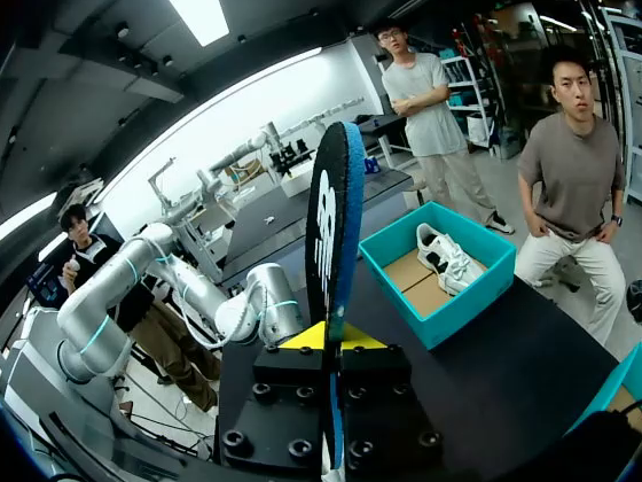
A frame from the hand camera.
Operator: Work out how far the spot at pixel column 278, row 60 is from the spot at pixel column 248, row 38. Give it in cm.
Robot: 77.8 centimeters.
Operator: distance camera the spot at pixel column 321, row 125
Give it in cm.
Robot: 367.5 centimeters.
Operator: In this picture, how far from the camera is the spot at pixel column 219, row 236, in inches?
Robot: 104.0 inches.
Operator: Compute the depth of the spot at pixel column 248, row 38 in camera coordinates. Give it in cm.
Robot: 314.5 centimeters.
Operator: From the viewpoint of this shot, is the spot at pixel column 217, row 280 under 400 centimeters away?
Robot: Yes.
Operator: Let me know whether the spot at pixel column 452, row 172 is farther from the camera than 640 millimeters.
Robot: Yes.
